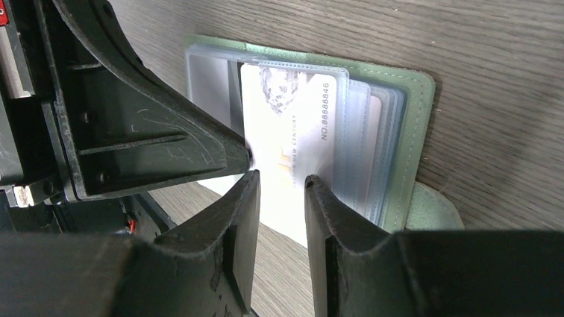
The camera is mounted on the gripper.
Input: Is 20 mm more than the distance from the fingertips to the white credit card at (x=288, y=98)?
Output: No.
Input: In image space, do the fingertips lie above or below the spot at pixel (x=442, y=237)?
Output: Above.
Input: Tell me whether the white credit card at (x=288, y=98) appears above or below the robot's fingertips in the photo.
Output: Above.
